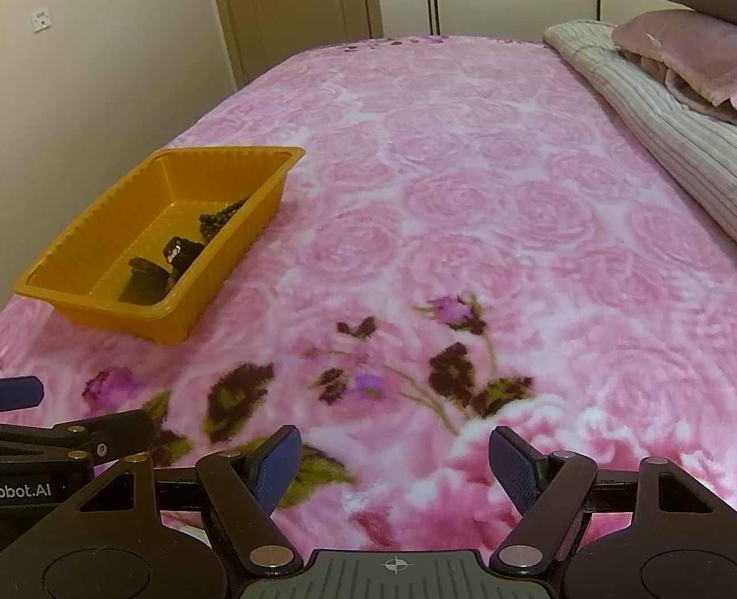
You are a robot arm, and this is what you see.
The depth at point <339, 189> is 47.9 cm.
The depth at point <352, 531> is 19.6 cm.
The depth at point <156, 209> is 46.5 cm.
The depth at point <415, 481> is 21.2 cm.
The depth at point <429, 49> is 105.5 cm.
